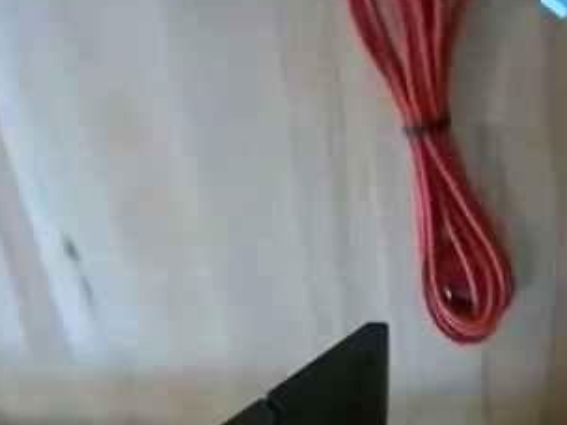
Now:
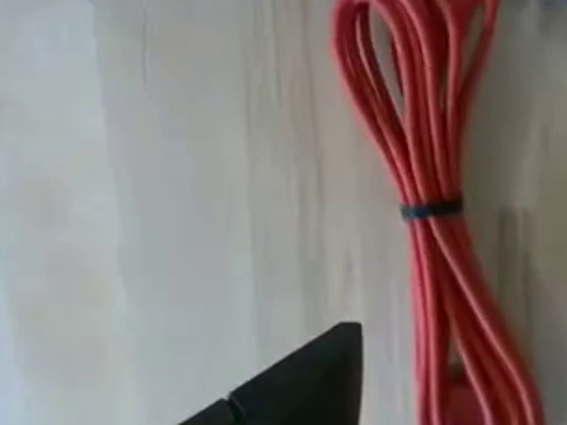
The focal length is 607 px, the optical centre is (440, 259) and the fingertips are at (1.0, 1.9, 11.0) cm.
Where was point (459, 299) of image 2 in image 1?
[449, 196]
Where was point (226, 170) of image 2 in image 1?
[266, 93]
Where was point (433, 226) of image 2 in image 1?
[428, 142]
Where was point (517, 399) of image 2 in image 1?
[492, 266]
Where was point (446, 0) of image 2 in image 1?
out of view
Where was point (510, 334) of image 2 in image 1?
[487, 220]
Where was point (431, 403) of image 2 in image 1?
[430, 269]
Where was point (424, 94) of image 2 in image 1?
[418, 45]
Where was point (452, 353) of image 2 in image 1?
[444, 232]
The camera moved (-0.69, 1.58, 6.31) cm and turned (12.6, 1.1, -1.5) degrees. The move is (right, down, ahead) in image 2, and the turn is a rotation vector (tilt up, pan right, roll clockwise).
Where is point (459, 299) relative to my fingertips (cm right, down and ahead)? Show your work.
Match in image 1: (449, 196)
Lens distortion: small
Without the rotation = (449, 196) rotated by (-12.6, -1.1, 1.5) degrees = (437, 330)
Disparity in y = 330 - 299 = 31 px
Pixels from centre = 330 - 259 = 71 px
Depth = (focal length * move down - pixels from centre * move ahead) / disparity = (607 * 1.58 - 71 * 6.31) / 31 = (959.06 - 448.01) / 31 = 511.05 / 31 = 16.5 cm
Right of the camera = (x - centre x) * depth / focal length = (459 - 440) * 16.5 / 607 = 0.5 cm
Down from the camera = (y - centre y) * depth / focal length = (299 - 259) * 16.5 / 607 = 1.1 cm
Offset = (right, down, depth) - fingertips = (0.5, 1.1, 16.5) - (1.0, 1.9, 11.0) = (-0.5, -0.8, 5.5) cm
If I closed now, would that point be between the fingertips? no
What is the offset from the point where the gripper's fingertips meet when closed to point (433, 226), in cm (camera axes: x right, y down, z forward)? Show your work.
Match in image 1: (428, 142)
Lens distortion: small
Without the rotation = (428, 142) rotated by (-12.6, -1.1, 1.5) degrees = (418, 276)
Disparity in y = 276 - 226 = 50 px
Pixels from centre = 276 - 259 = 17 px
Depth = (focal length * move down - pixels from centre * move ahead) / disparity = (607 * 1.58 - 17 * 6.31) / 50 = (959.06 - 107.27) / 50 = 851.79 / 50 = 17.0 cm
Right of the camera = (x - centre x) * depth / focal length = (433 - 440) * 17.0 / 607 = -0.2 cm
Down from the camera = (y - centre y) * depth / focal length = (226 - 259) * 17.0 / 607 = -0.9 cm
Offset = (right, down, depth) - fingertips = (-0.2, -0.9, 17.0) - (1.0, 1.9, 11.0) = (-1.2, -2.8, 6.0) cm
If I closed now, would that point be between the fingertips? no
